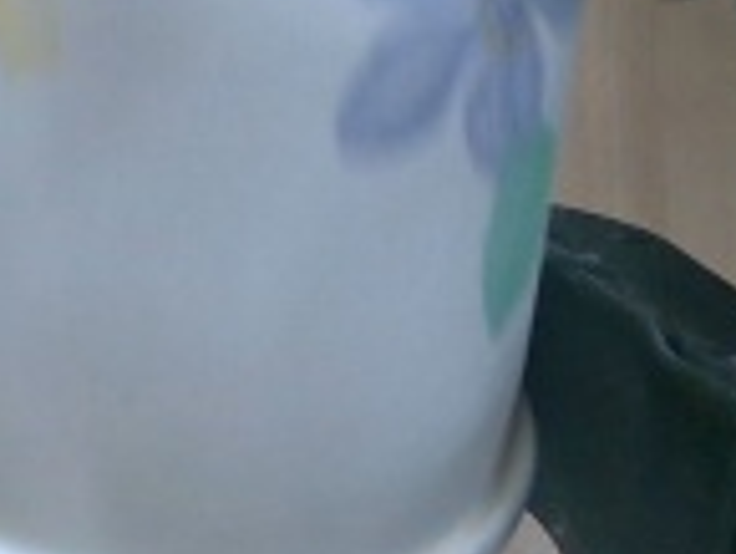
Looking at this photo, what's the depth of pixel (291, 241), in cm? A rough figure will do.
Depth: 7 cm.
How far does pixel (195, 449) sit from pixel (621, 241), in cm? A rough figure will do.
~5 cm
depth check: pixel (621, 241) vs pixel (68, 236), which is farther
Pixel (621, 241) is more distant.
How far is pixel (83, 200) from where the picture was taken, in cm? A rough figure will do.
Approximately 7 cm.
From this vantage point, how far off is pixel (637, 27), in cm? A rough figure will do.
Close to 27 cm.
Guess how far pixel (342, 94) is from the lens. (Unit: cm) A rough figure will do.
7 cm from the camera.
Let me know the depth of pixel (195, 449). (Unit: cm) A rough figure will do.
Pixel (195, 449) sits about 7 cm away.
